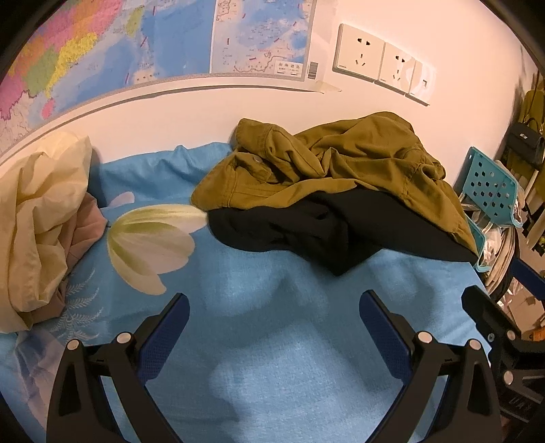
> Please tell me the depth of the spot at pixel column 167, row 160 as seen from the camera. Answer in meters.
The depth is 0.263 m.
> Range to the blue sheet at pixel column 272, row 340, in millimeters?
It's about 157 mm away.
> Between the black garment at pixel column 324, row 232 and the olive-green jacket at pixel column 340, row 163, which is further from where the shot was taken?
The olive-green jacket, it's more distant.
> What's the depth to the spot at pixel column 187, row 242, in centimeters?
Estimated at 21.7 cm.
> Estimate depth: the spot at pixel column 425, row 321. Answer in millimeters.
About 171 mm from the camera.
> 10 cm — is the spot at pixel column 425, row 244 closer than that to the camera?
No
